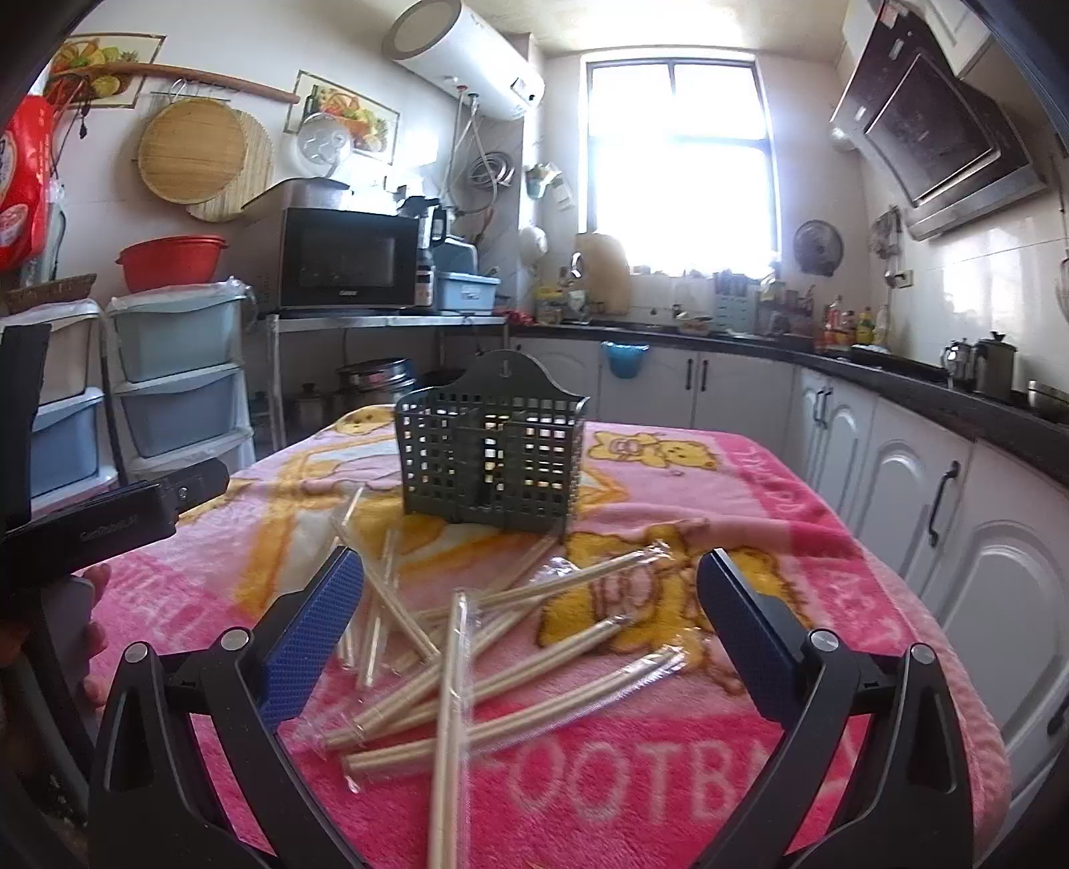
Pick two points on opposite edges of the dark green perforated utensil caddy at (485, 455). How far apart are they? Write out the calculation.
Real size: about 17.4 cm
Endpoints: (478, 523), (497, 351)
Apparent size = sqrt((497 - 478)^2 + (523 - 351)^2) = 173 px
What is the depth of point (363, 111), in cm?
116.2
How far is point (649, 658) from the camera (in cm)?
21.7
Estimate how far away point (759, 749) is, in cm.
14.0
